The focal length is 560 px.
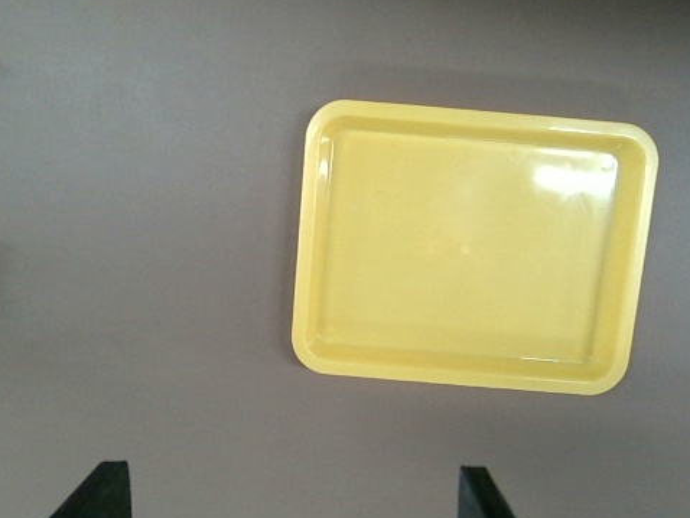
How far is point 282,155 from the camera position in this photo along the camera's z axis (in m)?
0.560

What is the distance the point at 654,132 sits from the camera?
55.5 centimetres

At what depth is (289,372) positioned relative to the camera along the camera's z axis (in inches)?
22.88

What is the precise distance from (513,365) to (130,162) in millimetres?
440

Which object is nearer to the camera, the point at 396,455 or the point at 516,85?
the point at 516,85

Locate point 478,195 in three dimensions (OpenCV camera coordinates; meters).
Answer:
(0.133, -0.063, 0.562)

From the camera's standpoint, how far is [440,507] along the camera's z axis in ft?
1.950

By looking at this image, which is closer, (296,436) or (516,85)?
(516,85)

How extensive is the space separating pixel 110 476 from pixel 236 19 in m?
0.505

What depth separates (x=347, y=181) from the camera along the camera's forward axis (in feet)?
1.840

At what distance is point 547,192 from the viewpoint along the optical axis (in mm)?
561

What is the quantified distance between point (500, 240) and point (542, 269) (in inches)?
2.07

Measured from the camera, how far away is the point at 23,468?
0.593 m

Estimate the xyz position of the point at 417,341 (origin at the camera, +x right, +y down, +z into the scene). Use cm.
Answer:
(7.5, 8.5, 57.7)

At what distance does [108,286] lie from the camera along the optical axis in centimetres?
57.3

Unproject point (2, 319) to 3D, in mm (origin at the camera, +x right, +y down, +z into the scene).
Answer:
(-361, 64, 577)

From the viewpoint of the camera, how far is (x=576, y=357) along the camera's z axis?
57.9 centimetres

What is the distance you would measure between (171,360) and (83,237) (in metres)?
0.155

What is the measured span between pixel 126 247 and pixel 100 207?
4.8 cm

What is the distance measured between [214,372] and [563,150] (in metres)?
0.421
